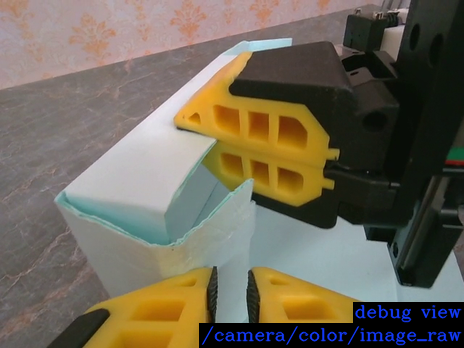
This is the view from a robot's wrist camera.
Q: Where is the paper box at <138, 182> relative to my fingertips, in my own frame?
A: 2.9 cm left, 3.1 cm up, 0.9 cm forward
